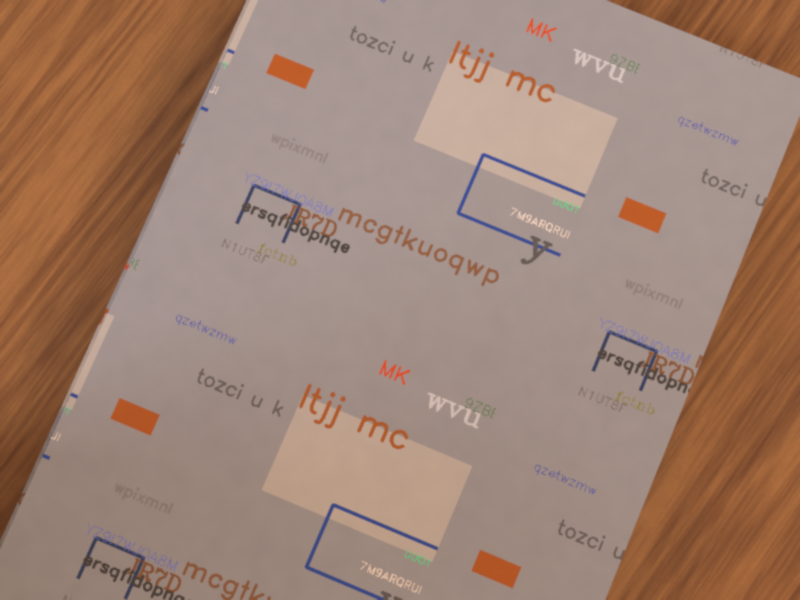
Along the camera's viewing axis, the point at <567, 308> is 58 cm out.
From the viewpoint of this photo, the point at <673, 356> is 58 cm away.
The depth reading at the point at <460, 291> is 58 cm.
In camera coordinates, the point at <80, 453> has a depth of 57 cm.
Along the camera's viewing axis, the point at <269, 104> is 59 cm out.
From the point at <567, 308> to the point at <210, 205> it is 9 cm.
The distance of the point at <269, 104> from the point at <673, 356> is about 12 cm.
